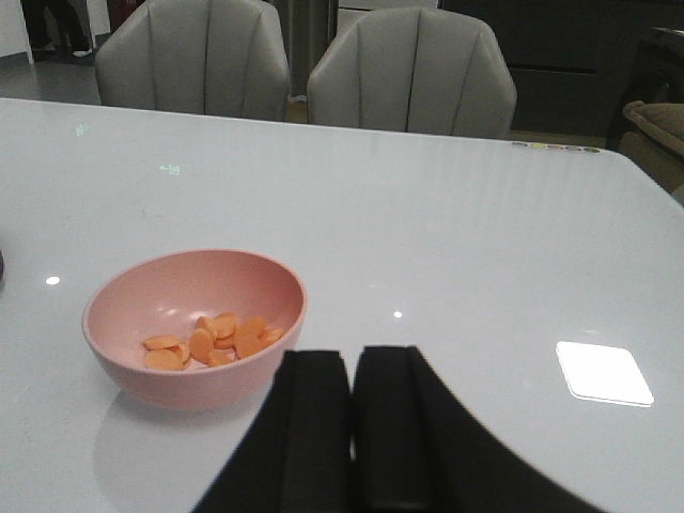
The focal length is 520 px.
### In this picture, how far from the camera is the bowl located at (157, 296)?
375 mm

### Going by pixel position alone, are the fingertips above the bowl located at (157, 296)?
No

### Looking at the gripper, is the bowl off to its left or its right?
Left

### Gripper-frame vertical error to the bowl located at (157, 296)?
Down 95 mm

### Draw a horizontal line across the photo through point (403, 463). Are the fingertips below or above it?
Above

